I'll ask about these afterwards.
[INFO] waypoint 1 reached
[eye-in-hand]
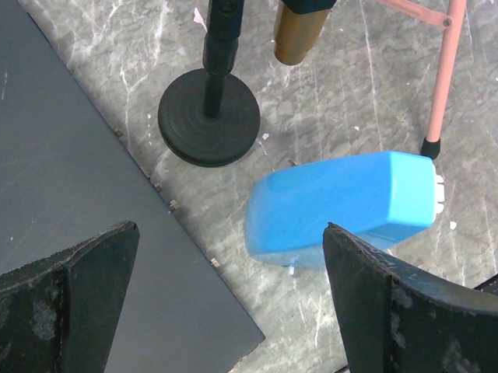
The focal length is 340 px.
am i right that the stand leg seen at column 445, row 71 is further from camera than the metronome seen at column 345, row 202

Yep

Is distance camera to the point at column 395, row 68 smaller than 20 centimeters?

Nope

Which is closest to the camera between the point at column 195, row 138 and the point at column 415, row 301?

The point at column 415, row 301

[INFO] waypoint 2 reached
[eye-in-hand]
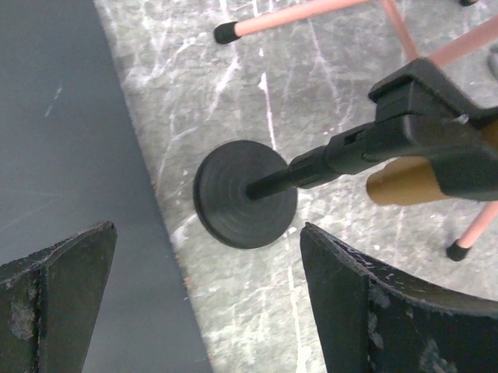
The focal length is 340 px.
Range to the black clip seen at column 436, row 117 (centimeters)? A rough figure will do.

Approx. 14 centimeters

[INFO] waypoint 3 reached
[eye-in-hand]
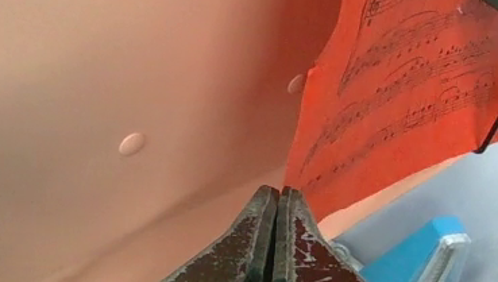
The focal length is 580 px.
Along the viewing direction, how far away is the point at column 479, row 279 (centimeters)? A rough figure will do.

Approx. 74 centimeters

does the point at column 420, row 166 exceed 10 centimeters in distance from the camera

Yep

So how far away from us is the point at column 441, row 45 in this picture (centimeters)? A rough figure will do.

Approx. 22 centimeters

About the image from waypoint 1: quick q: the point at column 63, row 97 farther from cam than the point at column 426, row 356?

Yep

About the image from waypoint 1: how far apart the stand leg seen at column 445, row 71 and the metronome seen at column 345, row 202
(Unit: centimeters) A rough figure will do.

Approx. 22 centimeters

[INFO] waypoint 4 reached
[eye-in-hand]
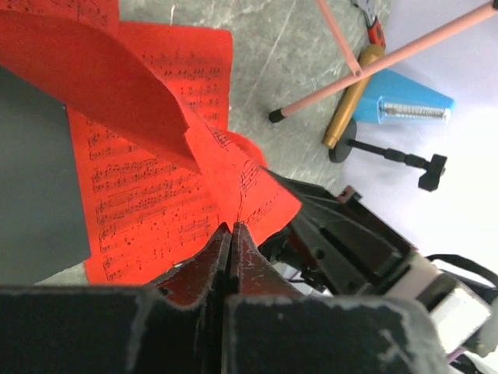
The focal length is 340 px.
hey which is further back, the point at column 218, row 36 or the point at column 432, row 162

The point at column 432, row 162

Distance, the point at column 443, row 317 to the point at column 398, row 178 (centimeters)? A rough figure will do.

Approx. 70 centimeters

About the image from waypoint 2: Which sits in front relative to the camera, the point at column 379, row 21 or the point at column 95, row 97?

The point at column 95, row 97

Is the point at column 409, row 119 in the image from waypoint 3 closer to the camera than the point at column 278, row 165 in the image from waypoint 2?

Yep

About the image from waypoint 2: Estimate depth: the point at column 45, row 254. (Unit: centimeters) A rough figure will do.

Approx. 10 centimeters

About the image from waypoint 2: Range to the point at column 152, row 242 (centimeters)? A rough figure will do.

Approx. 26 centimeters

